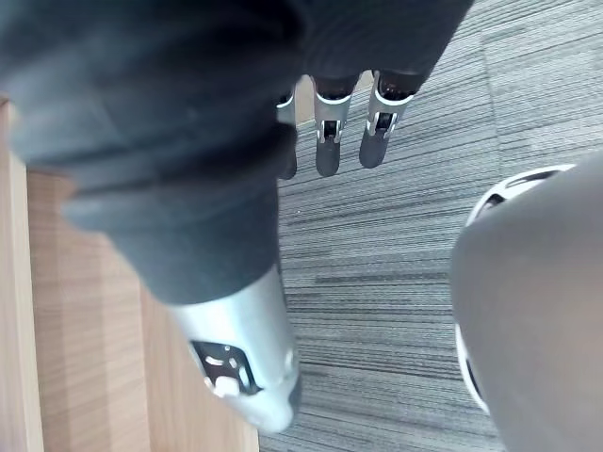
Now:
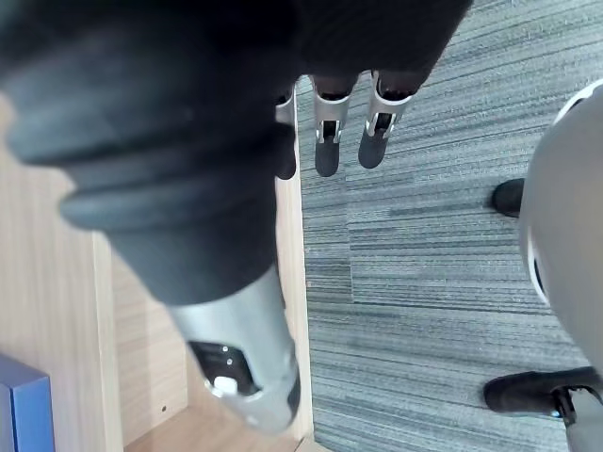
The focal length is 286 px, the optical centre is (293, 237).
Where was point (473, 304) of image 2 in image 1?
[385, 366]
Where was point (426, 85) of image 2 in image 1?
[338, 172]
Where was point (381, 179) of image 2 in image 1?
[307, 250]
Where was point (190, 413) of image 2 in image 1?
out of view
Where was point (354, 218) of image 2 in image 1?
[288, 283]
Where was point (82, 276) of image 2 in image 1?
[16, 377]
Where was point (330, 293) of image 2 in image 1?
hidden
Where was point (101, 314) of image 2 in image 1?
[29, 410]
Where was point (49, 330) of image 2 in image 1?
out of view
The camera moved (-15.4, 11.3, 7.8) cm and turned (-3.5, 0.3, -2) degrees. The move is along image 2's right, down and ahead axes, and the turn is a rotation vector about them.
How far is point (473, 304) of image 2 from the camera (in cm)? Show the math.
Same point in image 1: (385, 366)
Lens distortion: small
Corrected for the turn = (385, 366) rotated by (3.5, -0.3, 2) degrees = (377, 348)
Disparity in x = 377 − 473 = -96 px
Pixels from centre = 377 − 293 = 84 px
Depth = (focal length × move right − pixels from centre × move ahead) ÷ disparity = (286 × (-15.4) − 84 × 7.8) ÷ (-96) = (-4404.4 − 655.2) ÷ (-96) = -5059.6 ÷ (-96) = 52.7 cm
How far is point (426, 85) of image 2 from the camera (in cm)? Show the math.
Same point in image 1: (338, 172)
Lens distortion: small
Corrected for the turn = (338, 172) rotated by (3.5, -0.3, 2) degrees = (340, 155)
Disparity in x = 340 − 426 = -86 px
Pixels from centre = 340 − 293 = 47 px
Depth = (focal length × move right − pixels from centre × move ahead) ÷ disparity = (286 × (-15.4) − 47 × 7.8) ÷ (-86) = (-4404.4 − 366.6) ÷ (-86) = -4771 ÷ (-86) = 55.5 cm
